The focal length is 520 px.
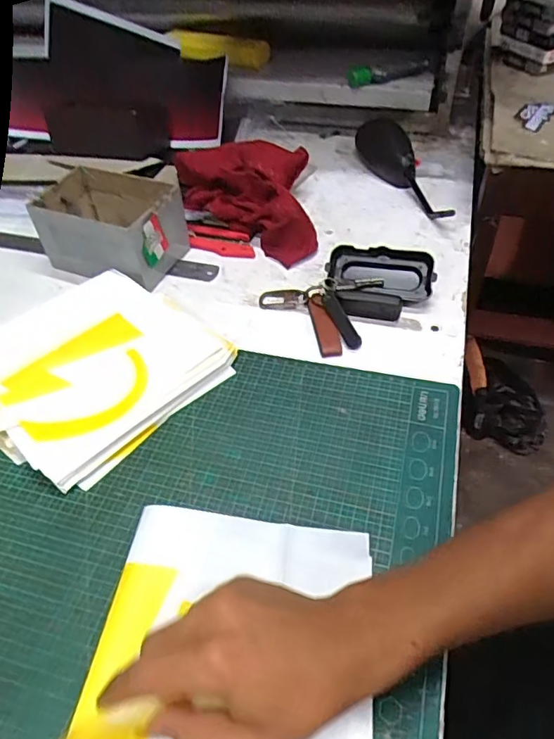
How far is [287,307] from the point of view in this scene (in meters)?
0.570

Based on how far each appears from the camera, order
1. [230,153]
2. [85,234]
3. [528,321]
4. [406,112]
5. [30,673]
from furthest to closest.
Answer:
[528,321] > [406,112] > [230,153] > [85,234] > [30,673]

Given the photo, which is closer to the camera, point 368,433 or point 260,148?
point 368,433

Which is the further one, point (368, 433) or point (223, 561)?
point (368, 433)

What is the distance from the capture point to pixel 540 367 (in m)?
1.525

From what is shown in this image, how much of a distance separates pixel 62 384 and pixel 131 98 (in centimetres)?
57.0

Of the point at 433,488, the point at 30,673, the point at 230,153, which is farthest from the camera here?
the point at 230,153

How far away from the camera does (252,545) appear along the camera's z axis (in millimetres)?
362

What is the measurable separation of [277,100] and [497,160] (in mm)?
418

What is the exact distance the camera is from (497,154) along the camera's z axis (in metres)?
0.611

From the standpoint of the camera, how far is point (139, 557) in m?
0.348

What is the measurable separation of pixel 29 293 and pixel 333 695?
1.812ft

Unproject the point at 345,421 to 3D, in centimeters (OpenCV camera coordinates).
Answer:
(6.0, 4.5, 45.8)

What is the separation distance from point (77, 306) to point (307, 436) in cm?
29.3

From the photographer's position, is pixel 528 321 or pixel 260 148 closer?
pixel 260 148

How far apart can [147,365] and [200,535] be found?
0.620 ft

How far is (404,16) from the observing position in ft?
2.934

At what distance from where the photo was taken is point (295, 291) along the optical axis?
0.578 m

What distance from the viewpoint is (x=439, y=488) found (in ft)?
1.344

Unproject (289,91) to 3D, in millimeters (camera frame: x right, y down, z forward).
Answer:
(20, -454, 858)

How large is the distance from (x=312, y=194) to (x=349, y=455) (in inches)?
19.04

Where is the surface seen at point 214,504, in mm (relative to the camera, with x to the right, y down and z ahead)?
(-48, 105, 408)

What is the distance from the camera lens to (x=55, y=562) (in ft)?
1.254
